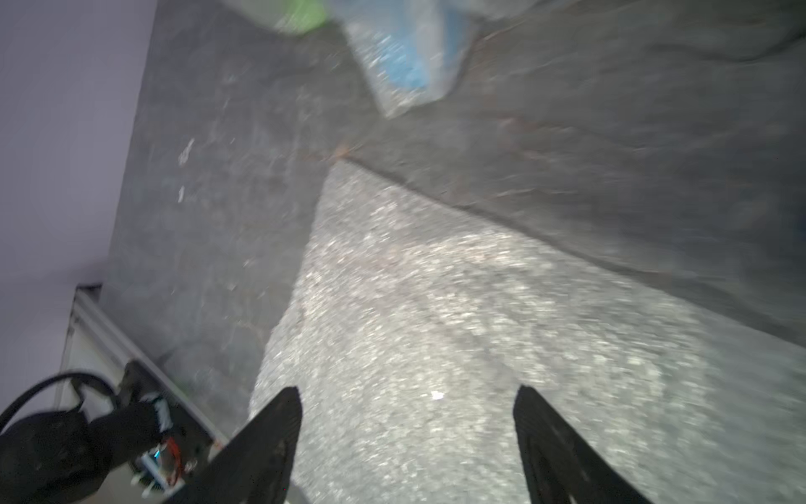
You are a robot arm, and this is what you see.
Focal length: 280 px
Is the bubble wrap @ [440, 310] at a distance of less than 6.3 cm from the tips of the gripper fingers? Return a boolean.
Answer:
False
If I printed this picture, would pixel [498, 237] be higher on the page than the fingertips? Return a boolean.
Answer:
True
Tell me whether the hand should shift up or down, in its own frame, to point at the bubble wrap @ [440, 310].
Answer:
Down
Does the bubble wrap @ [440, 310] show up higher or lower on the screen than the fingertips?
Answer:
Higher
